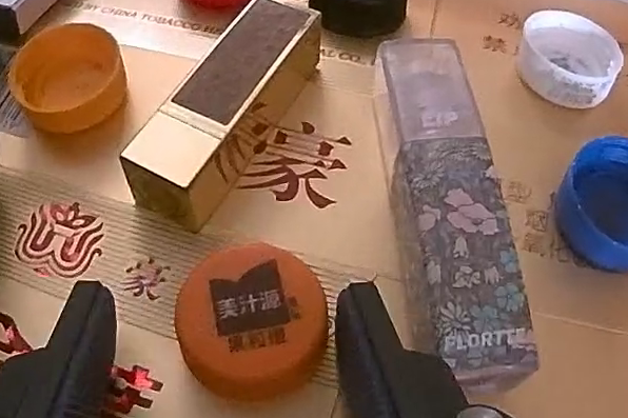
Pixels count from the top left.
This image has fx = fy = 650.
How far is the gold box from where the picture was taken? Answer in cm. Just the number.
13.4

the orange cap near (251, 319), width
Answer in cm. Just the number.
2.9

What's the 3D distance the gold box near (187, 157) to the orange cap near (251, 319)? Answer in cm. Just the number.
3.6

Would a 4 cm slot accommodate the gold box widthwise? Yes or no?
yes

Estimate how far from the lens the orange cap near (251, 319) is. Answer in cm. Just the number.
11.8

